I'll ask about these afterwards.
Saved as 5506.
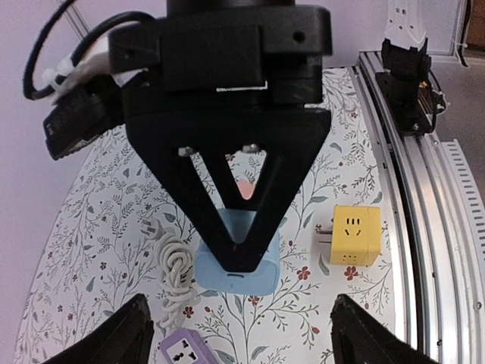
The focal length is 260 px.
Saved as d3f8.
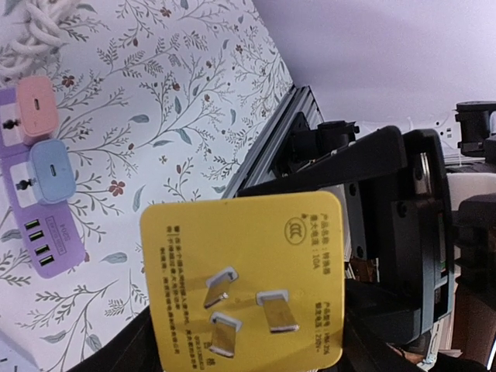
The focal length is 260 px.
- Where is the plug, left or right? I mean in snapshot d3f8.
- left
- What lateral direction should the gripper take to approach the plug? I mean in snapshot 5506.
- right
